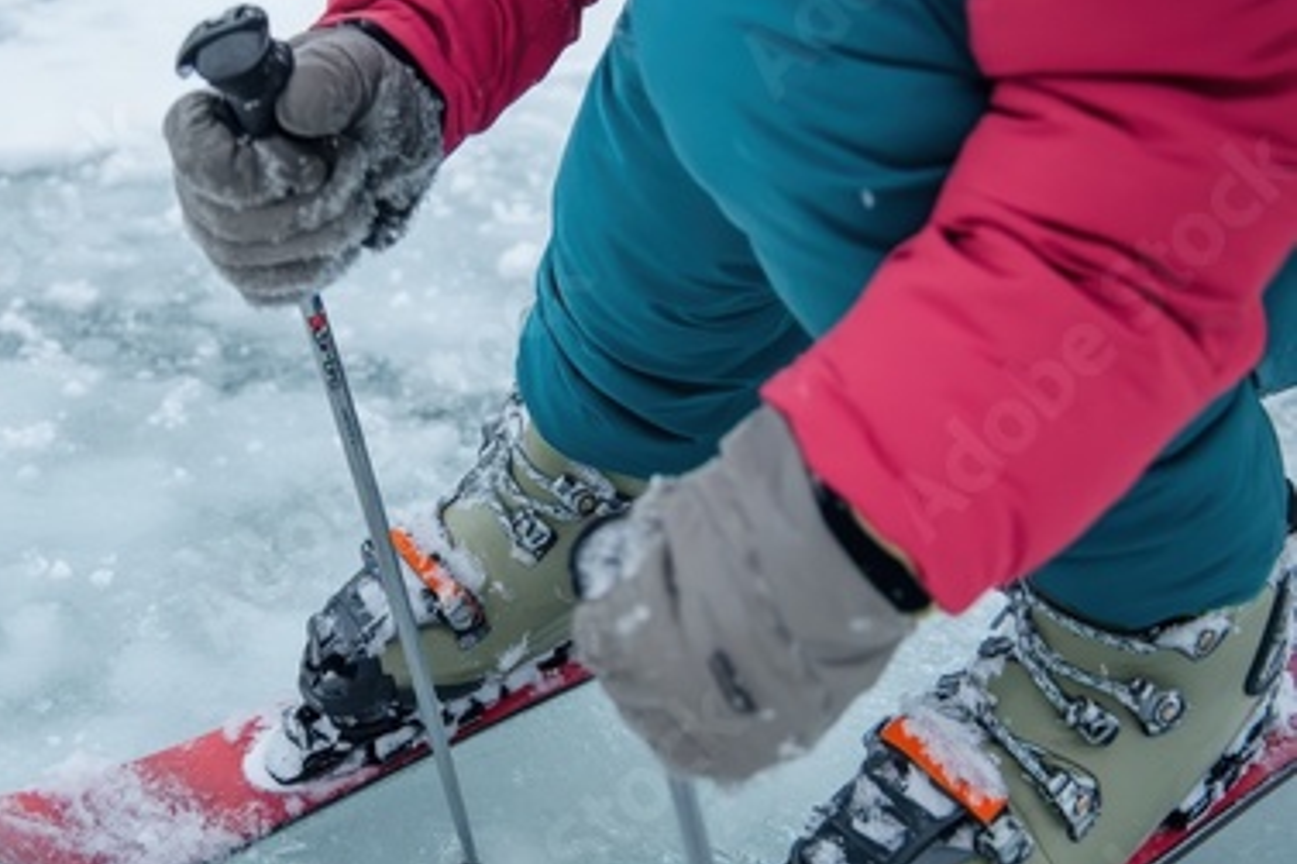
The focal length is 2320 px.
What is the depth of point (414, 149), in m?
1.551
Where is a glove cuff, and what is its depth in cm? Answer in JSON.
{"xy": [872, 552], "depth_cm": 113.4}
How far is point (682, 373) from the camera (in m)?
1.656
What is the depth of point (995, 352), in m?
1.131
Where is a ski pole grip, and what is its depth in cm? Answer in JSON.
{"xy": [239, 63], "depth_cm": 138.8}
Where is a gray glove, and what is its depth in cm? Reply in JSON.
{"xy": [731, 610], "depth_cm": 114.8}
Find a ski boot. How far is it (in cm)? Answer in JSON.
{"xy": [455, 604], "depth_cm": 176.3}
